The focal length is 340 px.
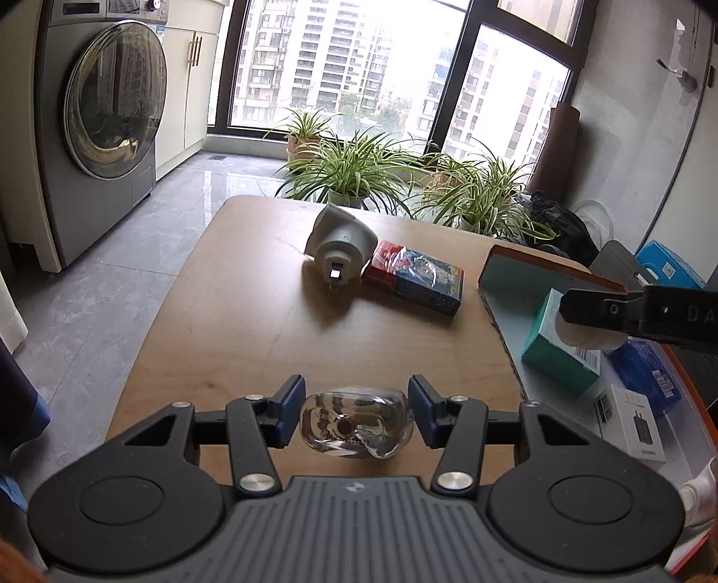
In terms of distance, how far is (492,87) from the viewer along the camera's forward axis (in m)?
1.416

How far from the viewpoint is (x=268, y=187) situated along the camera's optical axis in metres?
1.315

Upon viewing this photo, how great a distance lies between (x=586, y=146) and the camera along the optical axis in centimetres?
128.6

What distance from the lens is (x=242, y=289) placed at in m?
0.253

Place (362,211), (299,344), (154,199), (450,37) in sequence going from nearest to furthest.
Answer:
1. (299,344)
2. (362,211)
3. (154,199)
4. (450,37)

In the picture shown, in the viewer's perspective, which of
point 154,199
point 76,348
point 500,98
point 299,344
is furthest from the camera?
point 500,98

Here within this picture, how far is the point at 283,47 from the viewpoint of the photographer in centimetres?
128.4

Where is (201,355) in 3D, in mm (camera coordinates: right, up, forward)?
(-100, -30, 196)

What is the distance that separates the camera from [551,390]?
23.4cm

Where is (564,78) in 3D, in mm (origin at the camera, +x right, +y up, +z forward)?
(1179, 1316, 1312)

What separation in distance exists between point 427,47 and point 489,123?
543 millimetres

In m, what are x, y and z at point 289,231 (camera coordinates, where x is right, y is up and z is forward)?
(-0.072, 0.079, 0.334)

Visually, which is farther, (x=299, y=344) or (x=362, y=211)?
(x=362, y=211)

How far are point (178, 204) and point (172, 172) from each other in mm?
358

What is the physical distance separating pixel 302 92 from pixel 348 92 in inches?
9.19

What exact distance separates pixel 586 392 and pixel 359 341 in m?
0.206

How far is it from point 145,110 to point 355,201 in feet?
2.572

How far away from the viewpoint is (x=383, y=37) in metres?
1.272

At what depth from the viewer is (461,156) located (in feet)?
5.536

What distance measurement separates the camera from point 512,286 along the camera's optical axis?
327 millimetres

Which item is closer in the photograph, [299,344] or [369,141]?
[299,344]

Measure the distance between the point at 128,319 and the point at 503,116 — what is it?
1931 millimetres

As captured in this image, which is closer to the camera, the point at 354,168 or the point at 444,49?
the point at 354,168
